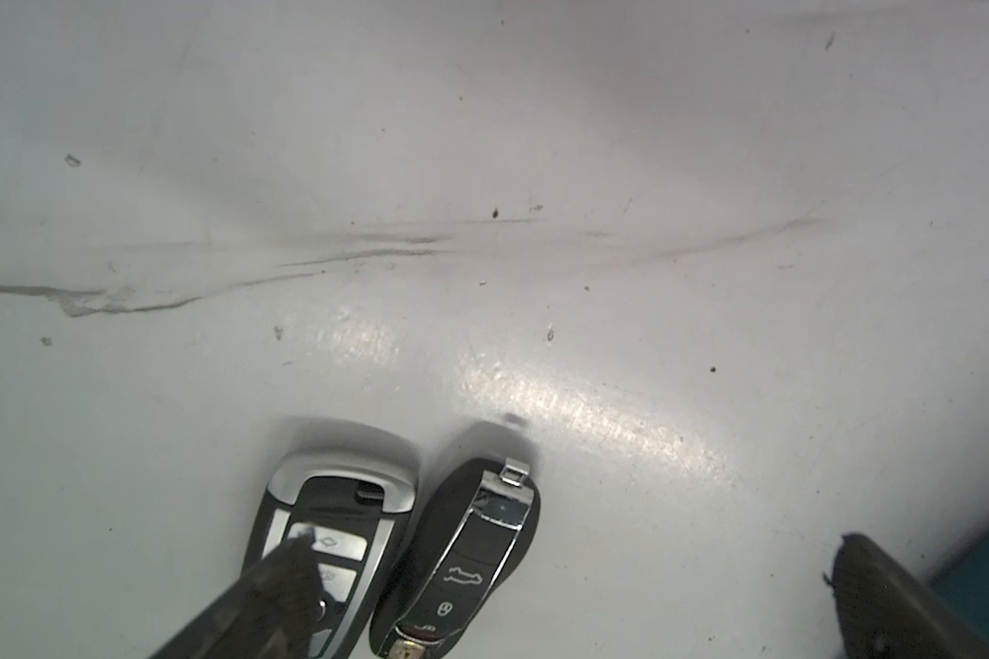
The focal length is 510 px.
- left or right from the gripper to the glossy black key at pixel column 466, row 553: left
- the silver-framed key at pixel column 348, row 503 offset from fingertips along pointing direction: 3.8 centimetres
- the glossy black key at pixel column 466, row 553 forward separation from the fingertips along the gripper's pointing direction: 3.4 centimetres
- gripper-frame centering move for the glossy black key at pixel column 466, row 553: left by 2.6 centimetres / down by 4.7 centimetres
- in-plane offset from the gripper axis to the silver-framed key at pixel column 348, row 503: left by 5.9 centimetres / down by 3.3 centimetres
